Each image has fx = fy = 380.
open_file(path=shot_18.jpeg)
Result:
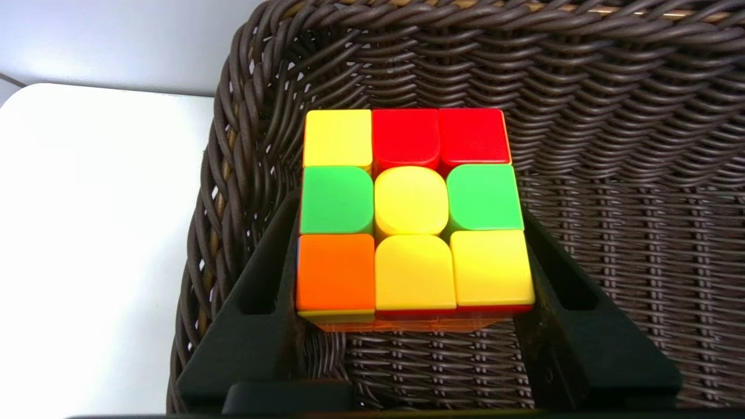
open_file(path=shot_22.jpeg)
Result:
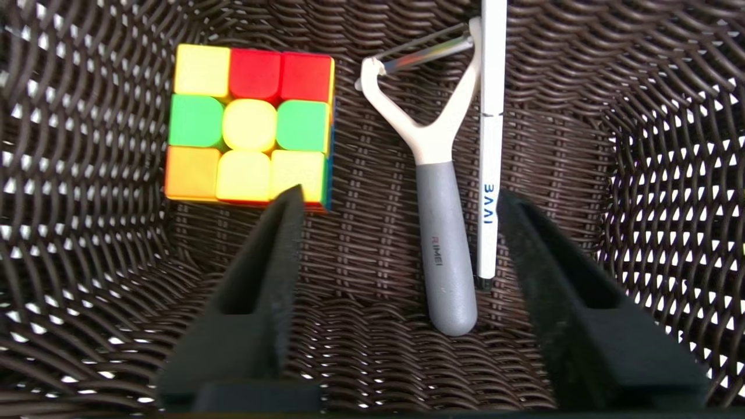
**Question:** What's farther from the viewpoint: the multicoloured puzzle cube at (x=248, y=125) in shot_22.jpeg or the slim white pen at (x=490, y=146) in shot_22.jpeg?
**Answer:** slim white pen

